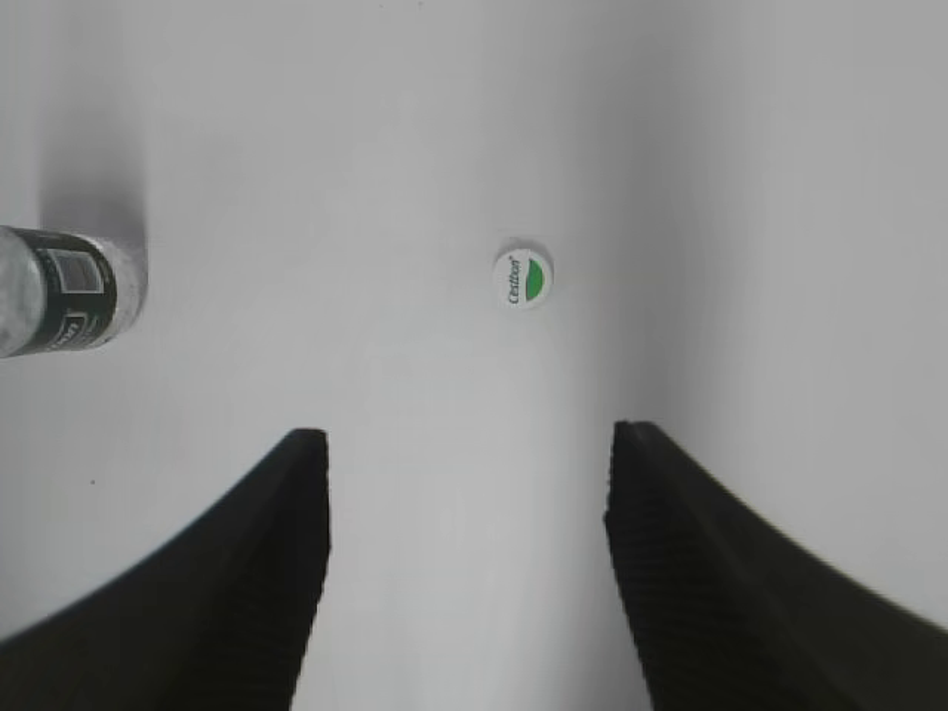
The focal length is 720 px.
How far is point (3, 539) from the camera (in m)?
0.403
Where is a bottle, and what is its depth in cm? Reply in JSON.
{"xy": [67, 292], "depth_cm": 32.9}
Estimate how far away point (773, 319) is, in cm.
36.1
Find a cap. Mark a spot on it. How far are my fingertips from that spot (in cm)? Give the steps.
Where the fingertips would meet: pixel (470, 481), depth ≈ 12.1 cm
Cap: pixel (525, 274), depth ≈ 36.5 cm
Forward = object depth - fingertip depth = 36.5 - 12.1 = 24.4 cm
Right of the fingertips ≈ 2.5 cm
Down from the fingertips ≈ -5.3 cm
Total distance = √(forward² + right² + down²) = √(24.4² + 2.5² + (-5.3)²) = 25.1 cm
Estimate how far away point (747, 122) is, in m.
0.357
